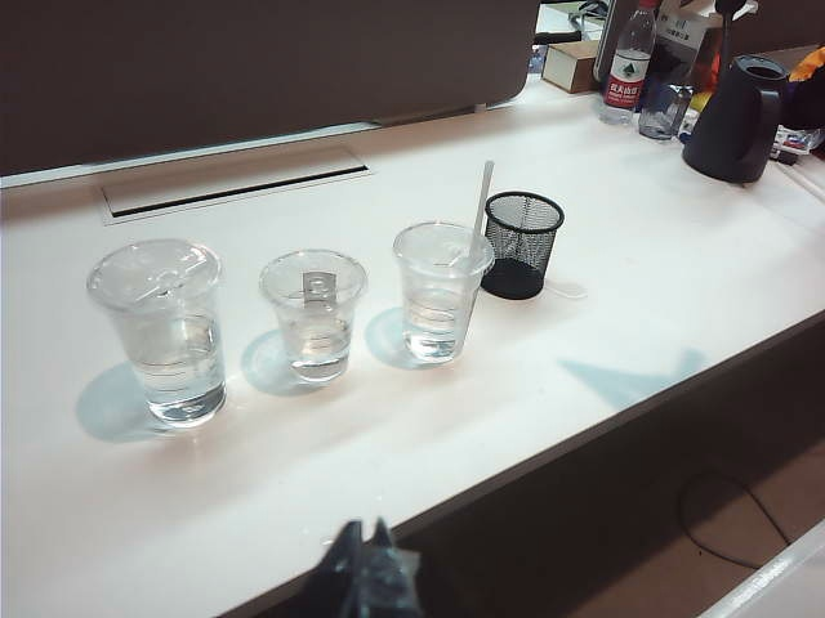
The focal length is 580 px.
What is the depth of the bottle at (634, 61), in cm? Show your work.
Physical size: about 6.4 cm
Endpoints: (613, 56), (647, 65)
Size in the image = sqrt((647 - 613)^2 + (65 - 56)^2) = 35 px
Depth = focal length * physical size / size in the image = 580 * 6.4 / 35 = 106.1 cm
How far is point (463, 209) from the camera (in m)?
0.866
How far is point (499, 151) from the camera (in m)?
1.033
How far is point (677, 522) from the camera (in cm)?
135.7
